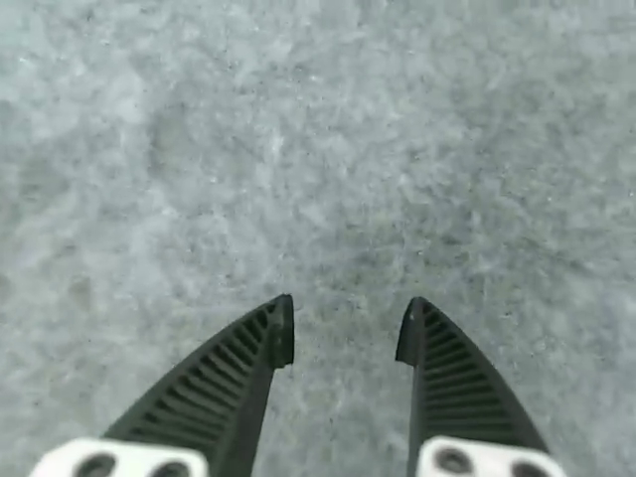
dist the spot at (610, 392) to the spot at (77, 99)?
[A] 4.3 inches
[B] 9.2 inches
B
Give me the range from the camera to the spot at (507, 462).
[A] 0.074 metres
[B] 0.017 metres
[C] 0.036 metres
A
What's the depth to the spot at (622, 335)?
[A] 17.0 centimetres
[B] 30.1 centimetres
A
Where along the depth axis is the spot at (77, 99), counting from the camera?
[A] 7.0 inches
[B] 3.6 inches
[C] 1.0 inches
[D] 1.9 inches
A
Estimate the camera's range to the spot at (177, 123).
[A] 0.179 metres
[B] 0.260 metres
A
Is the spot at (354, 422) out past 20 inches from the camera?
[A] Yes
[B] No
B
